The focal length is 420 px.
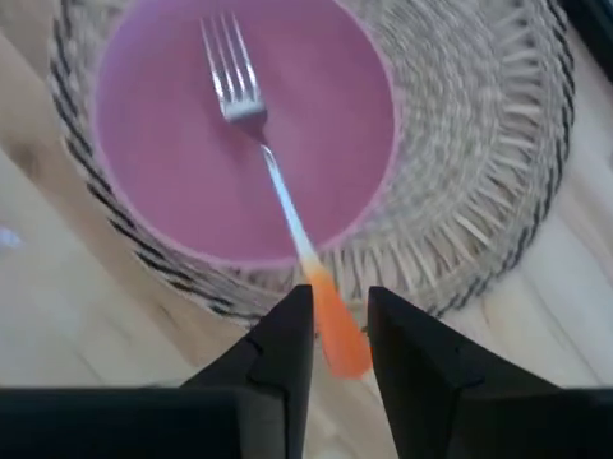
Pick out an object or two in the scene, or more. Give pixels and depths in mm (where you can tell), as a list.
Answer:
- fork [264,152]: 262 mm
- orange handle [333,334]

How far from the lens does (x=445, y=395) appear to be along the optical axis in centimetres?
6.2

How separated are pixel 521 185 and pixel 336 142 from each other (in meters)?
0.165

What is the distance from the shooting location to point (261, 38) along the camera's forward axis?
24.0 cm

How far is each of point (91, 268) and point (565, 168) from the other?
0.352 m

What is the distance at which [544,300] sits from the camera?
0.321 metres

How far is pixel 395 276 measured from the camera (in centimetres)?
29.1

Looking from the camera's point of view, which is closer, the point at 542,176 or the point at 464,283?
the point at 464,283

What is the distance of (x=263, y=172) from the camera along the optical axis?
0.860 ft

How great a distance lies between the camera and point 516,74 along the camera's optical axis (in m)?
0.325

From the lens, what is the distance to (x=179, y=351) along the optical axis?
25.7 cm

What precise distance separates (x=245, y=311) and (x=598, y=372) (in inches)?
11.23

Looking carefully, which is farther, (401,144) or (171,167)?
(401,144)

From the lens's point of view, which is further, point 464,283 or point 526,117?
point 526,117

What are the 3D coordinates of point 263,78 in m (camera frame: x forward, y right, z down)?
(0.257, -0.027, -0.094)

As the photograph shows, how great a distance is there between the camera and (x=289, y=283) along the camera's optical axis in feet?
0.890

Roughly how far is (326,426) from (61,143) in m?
0.246

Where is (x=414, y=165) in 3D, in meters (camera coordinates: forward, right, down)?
(0.298, 0.077, -0.046)
